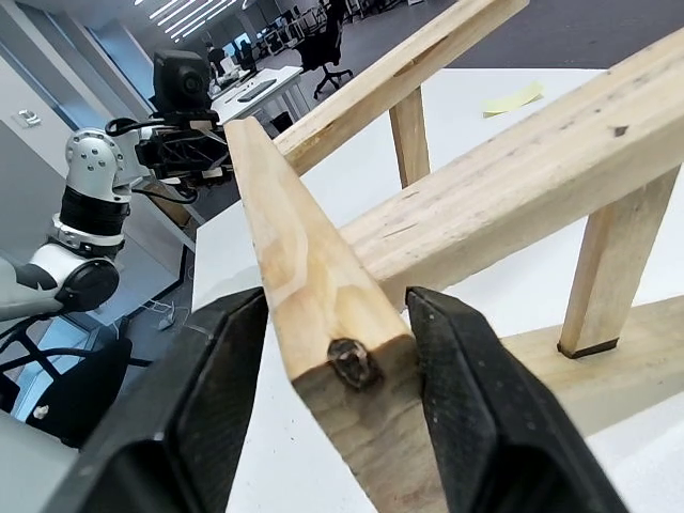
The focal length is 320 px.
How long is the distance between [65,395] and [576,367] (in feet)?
4.21

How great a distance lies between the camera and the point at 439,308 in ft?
0.26

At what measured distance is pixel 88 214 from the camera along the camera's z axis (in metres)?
0.39

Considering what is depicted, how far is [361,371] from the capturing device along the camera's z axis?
67 millimetres

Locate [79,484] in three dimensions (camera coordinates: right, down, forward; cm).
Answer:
(-3.7, 3.0, 4.6)

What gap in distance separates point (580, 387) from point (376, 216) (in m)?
0.15

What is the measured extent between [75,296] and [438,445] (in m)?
0.48

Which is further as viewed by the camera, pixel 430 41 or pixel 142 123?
pixel 142 123

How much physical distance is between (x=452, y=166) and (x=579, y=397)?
0.14 meters

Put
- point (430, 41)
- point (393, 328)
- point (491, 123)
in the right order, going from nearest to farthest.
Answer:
point (393, 328), point (430, 41), point (491, 123)

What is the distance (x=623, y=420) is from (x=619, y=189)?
0.17m

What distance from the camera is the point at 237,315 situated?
81 mm

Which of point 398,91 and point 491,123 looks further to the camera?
point 491,123

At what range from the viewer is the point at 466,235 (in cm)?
9.7

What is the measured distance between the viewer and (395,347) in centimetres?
6.9

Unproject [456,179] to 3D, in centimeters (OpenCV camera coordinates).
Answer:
(4.1, -3.3, 11.2)

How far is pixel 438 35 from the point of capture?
218 millimetres

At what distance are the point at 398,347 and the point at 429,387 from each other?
1.7 centimetres

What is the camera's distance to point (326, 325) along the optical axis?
0.07 meters

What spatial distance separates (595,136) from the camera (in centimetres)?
9.6

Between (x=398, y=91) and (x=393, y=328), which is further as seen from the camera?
(x=398, y=91)

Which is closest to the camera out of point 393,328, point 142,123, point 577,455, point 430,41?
point 577,455

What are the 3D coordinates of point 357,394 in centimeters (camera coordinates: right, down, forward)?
(0.4, 2.6, 7.1)
